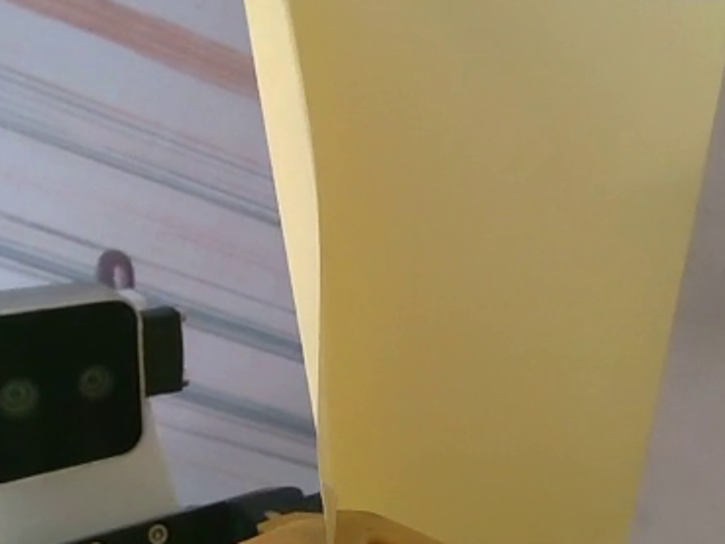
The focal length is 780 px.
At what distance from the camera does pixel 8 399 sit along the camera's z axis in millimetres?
175

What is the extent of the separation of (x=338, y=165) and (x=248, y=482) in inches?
26.54

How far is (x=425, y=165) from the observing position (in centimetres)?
11.4

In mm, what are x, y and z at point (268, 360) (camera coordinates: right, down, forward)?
(-90, 84, 733)

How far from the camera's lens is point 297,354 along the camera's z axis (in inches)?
29.14

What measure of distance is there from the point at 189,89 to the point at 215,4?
3.10 inches

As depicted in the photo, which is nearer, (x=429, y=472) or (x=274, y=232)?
(x=429, y=472)

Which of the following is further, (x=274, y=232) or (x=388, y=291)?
(x=274, y=232)

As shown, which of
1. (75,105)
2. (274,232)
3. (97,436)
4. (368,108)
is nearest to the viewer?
(368,108)

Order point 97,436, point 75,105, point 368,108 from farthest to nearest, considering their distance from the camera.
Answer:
point 75,105
point 97,436
point 368,108

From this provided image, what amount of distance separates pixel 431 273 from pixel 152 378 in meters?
0.10

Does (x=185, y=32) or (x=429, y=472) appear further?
(x=185, y=32)

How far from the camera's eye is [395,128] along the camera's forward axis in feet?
0.37

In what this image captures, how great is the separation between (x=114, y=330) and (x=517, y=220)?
0.360 feet

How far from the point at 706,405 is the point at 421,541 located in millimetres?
349

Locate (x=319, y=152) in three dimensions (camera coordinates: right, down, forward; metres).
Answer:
(-0.006, -0.017, 0.112)

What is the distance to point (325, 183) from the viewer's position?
0.11 m

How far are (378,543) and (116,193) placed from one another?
0.65m

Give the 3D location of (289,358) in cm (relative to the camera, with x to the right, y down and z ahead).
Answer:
(-7.0, 8.2, 73.8)

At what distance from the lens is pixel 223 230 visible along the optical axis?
0.71 meters

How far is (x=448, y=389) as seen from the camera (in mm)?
120

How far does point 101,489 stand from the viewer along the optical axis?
18.9 cm

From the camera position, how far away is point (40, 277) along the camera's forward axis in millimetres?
670
